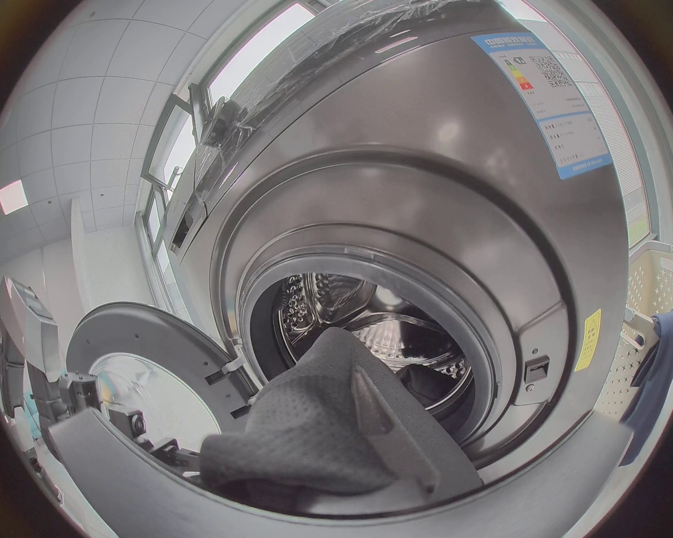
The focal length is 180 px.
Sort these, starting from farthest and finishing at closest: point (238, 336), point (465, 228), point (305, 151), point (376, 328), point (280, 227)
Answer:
point (376, 328) > point (238, 336) > point (280, 227) > point (305, 151) > point (465, 228)

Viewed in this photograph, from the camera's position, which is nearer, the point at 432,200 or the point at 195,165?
the point at 432,200

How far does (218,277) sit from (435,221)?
10.50 inches

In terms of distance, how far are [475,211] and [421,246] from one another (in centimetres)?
4.0

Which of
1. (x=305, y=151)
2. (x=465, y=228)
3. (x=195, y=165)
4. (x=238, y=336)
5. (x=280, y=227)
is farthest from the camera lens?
(x=238, y=336)

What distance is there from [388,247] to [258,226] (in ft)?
0.421

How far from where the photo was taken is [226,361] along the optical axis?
10.12 inches

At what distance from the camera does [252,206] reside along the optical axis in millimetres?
165

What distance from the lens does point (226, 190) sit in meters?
0.168

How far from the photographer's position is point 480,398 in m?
0.109

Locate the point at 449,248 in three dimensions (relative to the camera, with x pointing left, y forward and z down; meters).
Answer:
(-0.071, 0.104, -0.013)

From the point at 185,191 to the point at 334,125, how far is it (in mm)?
252

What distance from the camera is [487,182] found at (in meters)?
0.078

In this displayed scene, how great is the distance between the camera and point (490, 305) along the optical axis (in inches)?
3.91

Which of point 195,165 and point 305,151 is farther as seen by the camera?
point 195,165

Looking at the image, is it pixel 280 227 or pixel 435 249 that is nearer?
pixel 435 249

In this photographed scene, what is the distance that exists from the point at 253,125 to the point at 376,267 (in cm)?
16.1

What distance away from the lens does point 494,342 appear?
100 millimetres

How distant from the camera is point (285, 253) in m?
0.163

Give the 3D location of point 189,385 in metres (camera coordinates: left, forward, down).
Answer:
(0.239, 0.210, 0.191)

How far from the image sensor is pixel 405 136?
3.56 inches

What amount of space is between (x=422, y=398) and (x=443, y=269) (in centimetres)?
28.0

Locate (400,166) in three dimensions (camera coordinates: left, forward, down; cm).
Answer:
(-3.9, 10.0, -6.3)
